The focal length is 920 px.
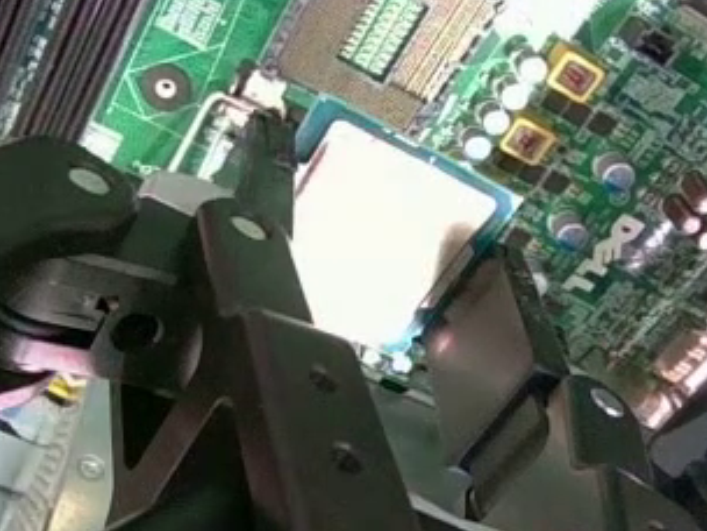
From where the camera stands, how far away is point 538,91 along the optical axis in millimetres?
223

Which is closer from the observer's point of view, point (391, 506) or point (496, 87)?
point (391, 506)

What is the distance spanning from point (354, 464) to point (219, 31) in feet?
0.506

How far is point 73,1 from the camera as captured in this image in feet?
0.662

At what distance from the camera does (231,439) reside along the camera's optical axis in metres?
0.086

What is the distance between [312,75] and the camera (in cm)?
21.7

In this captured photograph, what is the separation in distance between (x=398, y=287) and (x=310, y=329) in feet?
0.211

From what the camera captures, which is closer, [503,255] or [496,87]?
[503,255]

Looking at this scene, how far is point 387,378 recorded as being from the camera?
0.270 m

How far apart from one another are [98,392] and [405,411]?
0.321ft

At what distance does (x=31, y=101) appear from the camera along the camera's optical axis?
213mm

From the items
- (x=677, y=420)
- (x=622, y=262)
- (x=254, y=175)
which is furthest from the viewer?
(x=622, y=262)

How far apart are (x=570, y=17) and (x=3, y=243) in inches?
6.36

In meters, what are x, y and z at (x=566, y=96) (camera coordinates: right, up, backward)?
(0.049, 0.039, -0.217)

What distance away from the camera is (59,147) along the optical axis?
107 mm

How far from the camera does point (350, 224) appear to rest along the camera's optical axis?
15.0cm

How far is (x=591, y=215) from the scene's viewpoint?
0.243 meters

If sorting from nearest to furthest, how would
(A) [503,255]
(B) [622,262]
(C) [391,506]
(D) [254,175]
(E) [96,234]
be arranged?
(C) [391,506]
(E) [96,234]
(D) [254,175]
(A) [503,255]
(B) [622,262]

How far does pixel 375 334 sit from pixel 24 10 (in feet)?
0.365

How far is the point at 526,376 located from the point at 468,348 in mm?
20

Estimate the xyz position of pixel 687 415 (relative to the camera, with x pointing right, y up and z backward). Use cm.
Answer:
(7.6, -3.4, -21.1)

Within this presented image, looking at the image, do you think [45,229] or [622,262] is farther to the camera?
[622,262]

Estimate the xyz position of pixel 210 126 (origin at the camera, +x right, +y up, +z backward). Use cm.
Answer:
(-3.5, 3.3, -22.3)
